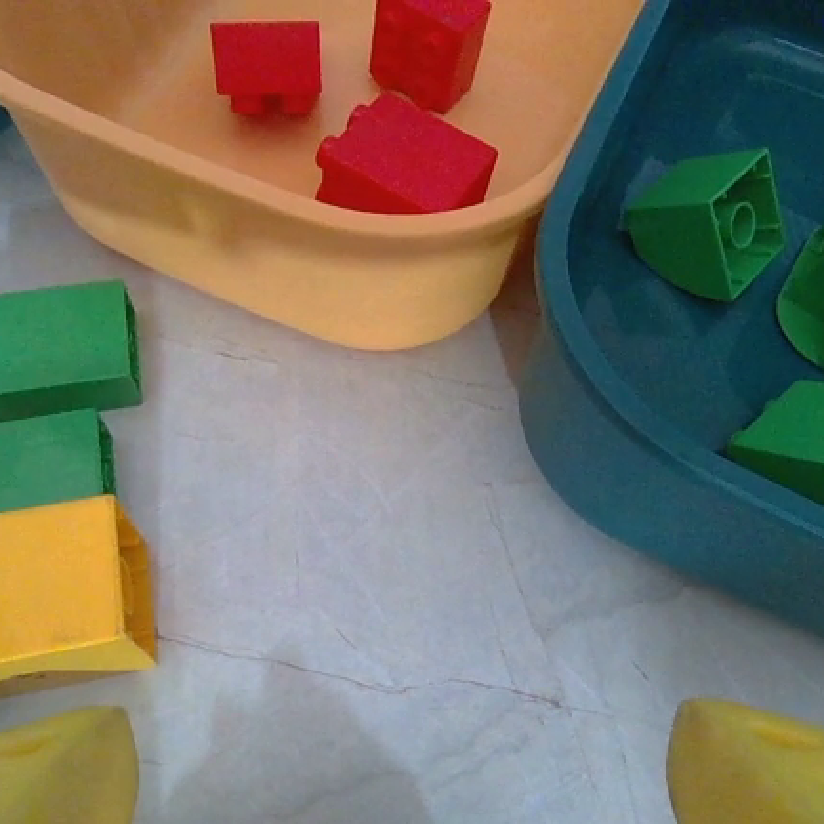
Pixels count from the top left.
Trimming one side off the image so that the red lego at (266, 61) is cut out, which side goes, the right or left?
left
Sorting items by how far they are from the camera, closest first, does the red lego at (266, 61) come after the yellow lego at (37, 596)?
yes
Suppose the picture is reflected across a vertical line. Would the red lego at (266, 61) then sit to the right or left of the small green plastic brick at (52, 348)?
left
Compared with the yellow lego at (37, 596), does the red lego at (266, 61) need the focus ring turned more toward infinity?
yes
